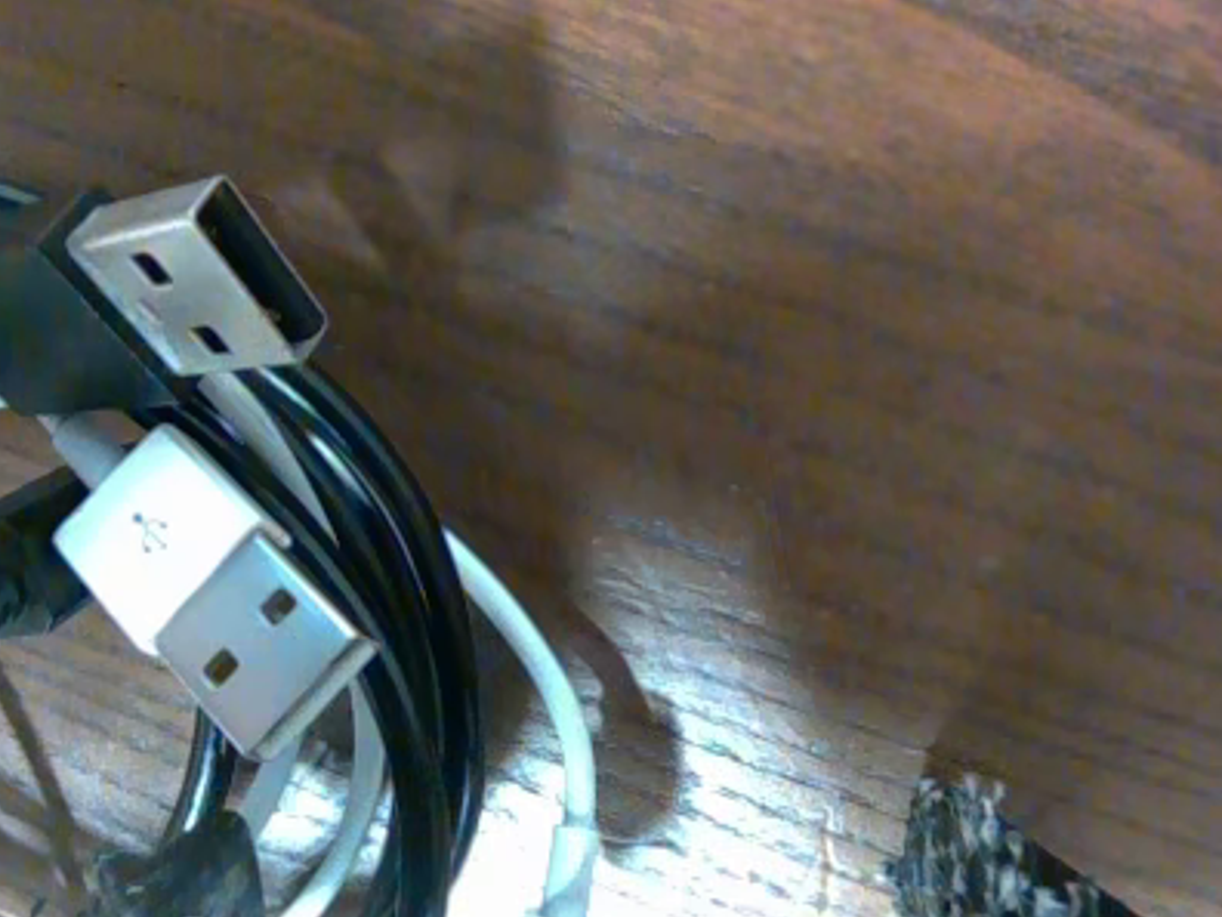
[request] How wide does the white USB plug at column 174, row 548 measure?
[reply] Roughly 15 mm.
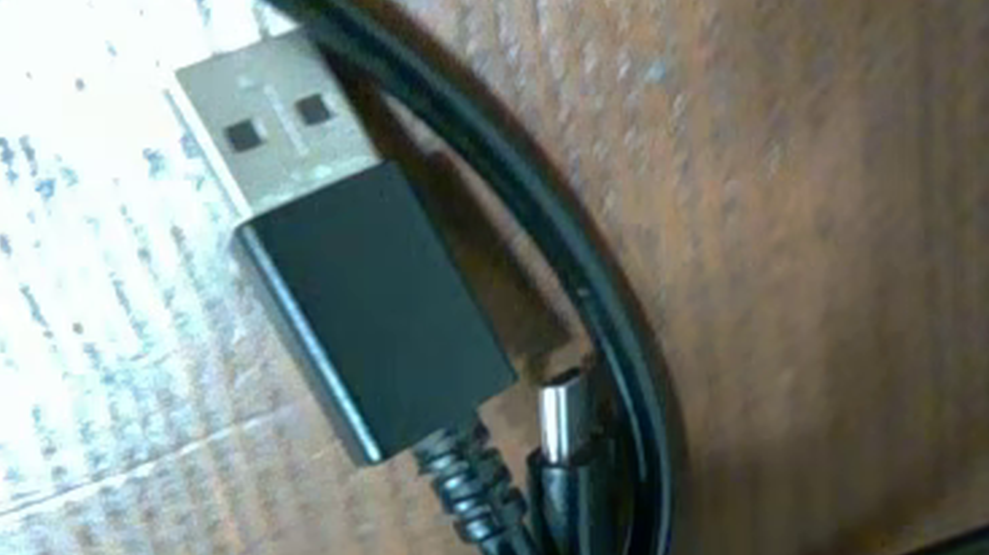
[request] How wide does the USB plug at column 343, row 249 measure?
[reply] Roughly 14 mm.
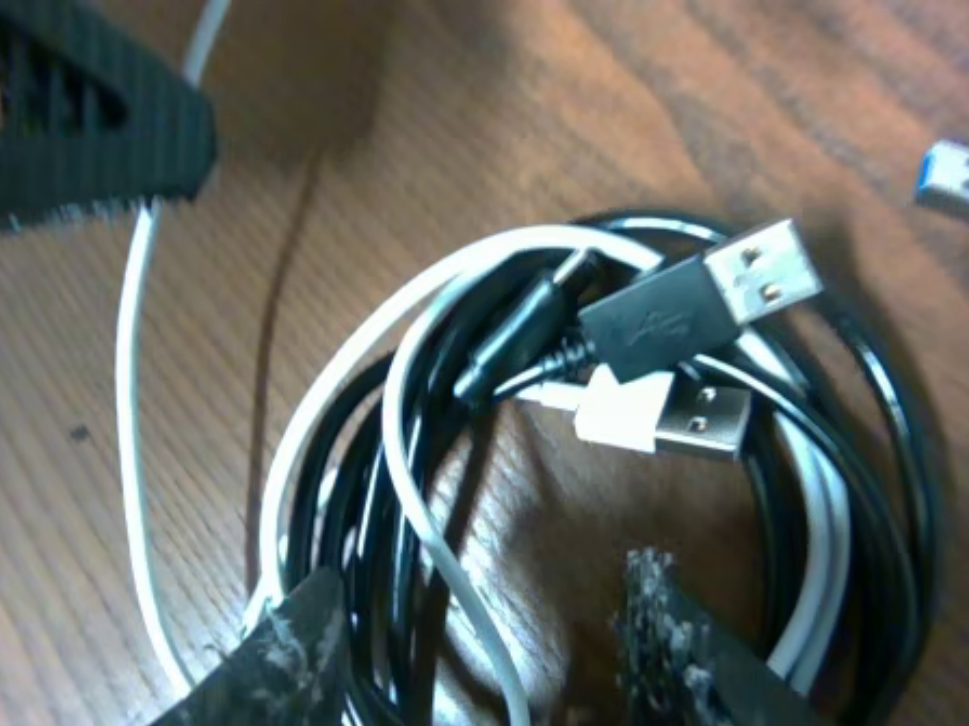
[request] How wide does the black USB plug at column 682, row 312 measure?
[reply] Roughly 13 mm.
